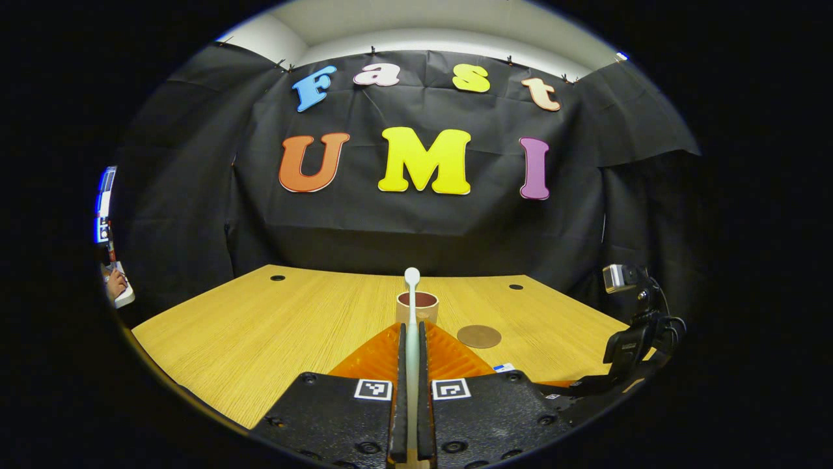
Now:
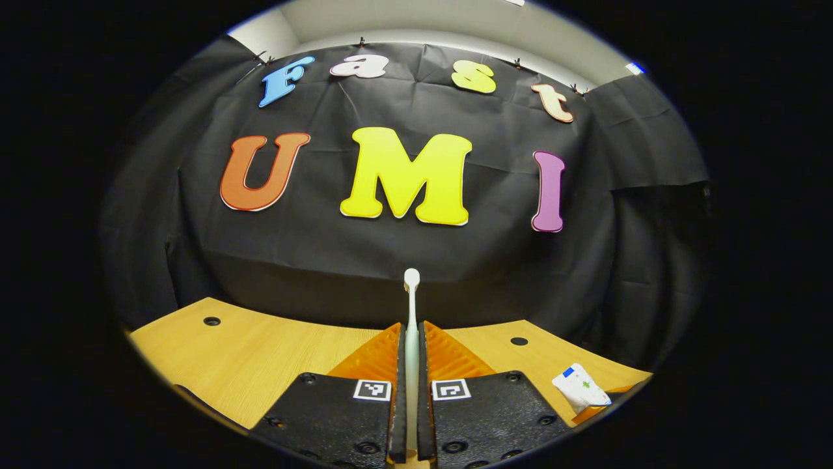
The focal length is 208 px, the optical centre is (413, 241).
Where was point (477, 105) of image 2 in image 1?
[474, 103]
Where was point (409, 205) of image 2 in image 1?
[427, 181]
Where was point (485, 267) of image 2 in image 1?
[485, 225]
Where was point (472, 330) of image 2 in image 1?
[479, 279]
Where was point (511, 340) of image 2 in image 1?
[510, 286]
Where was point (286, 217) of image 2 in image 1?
[338, 194]
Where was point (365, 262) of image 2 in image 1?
[398, 222]
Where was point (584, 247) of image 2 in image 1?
[570, 213]
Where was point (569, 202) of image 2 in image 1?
[556, 177]
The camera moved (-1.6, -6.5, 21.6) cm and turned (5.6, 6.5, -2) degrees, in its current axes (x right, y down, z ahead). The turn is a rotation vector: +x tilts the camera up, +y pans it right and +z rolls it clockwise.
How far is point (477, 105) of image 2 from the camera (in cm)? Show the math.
In image 1: (474, 103)
Lens distortion: too large to triangulate
Depth ≈ 54.1 cm
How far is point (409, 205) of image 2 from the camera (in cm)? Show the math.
In image 1: (427, 181)
Lens distortion: too large to triangulate
Depth ≈ 50.8 cm
